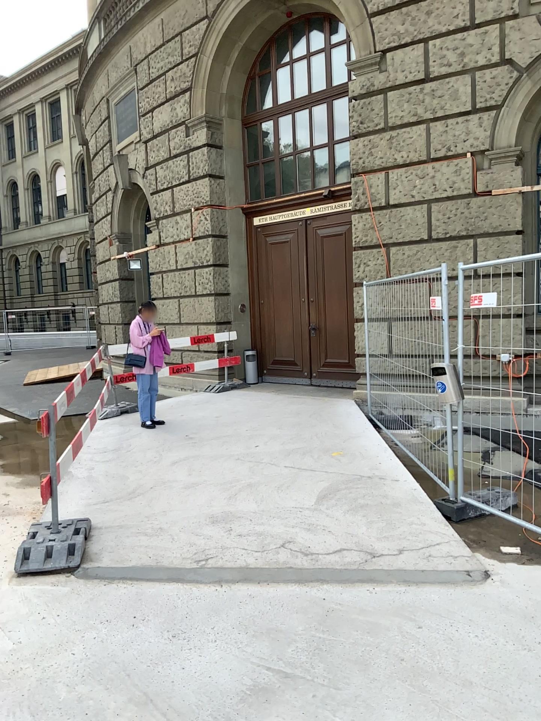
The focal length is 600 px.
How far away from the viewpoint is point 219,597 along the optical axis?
3.39 meters

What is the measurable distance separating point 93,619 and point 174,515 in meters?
1.48

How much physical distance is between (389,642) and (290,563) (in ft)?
3.32

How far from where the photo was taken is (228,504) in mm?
4844

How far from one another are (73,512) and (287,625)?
2.34 meters

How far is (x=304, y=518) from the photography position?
14.8 ft

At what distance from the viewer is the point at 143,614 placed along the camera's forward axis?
320 cm

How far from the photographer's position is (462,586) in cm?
345

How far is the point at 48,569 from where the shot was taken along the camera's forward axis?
372 centimetres

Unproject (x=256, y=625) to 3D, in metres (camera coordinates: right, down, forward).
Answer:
(-0.08, 1.35, 3.04)

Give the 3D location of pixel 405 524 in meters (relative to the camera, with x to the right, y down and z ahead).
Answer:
(0.97, 1.20, 4.36)

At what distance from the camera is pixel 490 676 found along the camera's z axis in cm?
258

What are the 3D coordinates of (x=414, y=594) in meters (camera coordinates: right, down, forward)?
(0.80, 1.32, 3.37)

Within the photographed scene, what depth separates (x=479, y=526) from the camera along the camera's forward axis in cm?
443

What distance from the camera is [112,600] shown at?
3.38 meters
